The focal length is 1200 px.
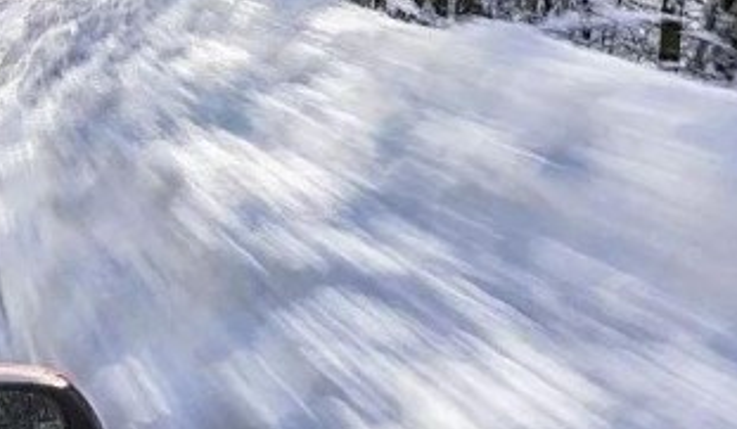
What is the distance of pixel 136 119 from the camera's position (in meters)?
6.38

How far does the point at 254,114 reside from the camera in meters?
5.68

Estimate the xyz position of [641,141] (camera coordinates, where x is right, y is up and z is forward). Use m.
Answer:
(0.75, 0.20, 3.43)

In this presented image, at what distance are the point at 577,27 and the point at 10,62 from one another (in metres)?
5.19

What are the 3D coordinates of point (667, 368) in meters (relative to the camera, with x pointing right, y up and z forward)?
(0.61, -0.32, 2.52)

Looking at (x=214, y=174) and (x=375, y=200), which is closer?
(x=375, y=200)

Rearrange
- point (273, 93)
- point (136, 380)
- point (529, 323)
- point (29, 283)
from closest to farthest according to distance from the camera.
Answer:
point (529, 323) → point (136, 380) → point (29, 283) → point (273, 93)

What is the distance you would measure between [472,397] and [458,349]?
0.24 m

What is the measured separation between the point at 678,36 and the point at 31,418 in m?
7.78

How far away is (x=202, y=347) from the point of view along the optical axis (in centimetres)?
360

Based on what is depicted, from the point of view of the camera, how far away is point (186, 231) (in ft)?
14.8

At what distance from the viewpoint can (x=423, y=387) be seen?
2.93 m

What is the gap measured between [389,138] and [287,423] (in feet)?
5.76

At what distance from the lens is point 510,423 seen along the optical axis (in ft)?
8.57

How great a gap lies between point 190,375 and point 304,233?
80cm

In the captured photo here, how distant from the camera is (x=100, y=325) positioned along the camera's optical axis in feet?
13.3

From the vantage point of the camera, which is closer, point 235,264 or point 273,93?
point 235,264

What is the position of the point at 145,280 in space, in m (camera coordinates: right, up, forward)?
(-0.79, -0.24, 4.24)

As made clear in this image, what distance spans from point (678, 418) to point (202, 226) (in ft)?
8.10

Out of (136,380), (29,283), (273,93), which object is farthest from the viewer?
(273,93)

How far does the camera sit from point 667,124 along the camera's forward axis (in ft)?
11.3

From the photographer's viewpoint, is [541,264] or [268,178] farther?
[268,178]

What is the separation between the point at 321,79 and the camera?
5791 mm
